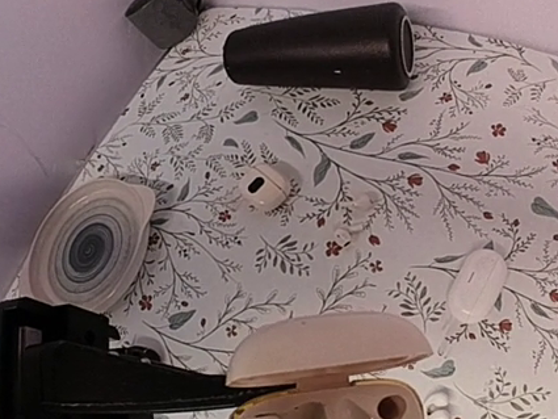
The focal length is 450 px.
### Is the spot at (x=49, y=160) nearer to the camera than the spot at (x=162, y=382), or the other way round?
The spot at (x=162, y=382).

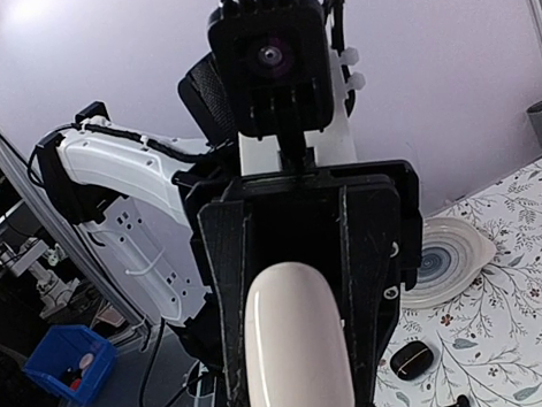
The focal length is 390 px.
### Is the spot at (x=144, y=266) nearer to the camera than the spot at (x=76, y=301), or the other way round?
The spot at (x=144, y=266).

